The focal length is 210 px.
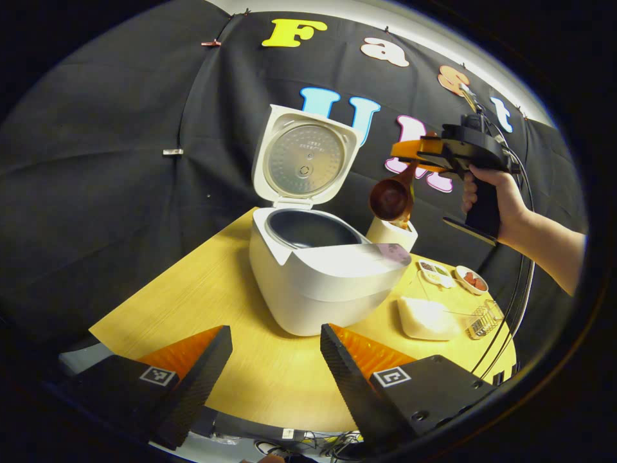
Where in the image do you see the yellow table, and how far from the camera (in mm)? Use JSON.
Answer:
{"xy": [196, 302], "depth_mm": 324}

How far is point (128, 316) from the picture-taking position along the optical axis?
8.70 inches

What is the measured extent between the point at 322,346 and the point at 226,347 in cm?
7.2

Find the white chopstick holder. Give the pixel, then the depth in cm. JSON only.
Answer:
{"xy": [392, 233], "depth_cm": 55.9}

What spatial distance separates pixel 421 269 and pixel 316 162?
1.986 feet

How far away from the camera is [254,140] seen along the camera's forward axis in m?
0.751

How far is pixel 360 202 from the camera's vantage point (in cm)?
83.9

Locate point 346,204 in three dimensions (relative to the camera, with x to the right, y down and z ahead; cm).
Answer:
(16.2, -12.9, 84.7)

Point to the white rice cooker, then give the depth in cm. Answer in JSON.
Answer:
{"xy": [324, 283], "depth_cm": 23.8}

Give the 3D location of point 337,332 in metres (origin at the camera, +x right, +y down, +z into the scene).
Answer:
(0.023, 0.079, 0.128)

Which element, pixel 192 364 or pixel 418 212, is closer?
pixel 192 364

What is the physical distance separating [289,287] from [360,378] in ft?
0.658

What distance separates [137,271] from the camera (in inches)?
25.45

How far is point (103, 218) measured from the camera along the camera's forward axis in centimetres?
44.0

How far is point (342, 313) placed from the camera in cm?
28.8

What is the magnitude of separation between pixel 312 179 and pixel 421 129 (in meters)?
0.641

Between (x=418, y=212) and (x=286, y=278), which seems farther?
(x=418, y=212)

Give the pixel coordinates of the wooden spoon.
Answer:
[392,198]

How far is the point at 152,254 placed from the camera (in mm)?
719

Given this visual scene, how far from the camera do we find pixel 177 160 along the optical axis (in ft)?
2.322
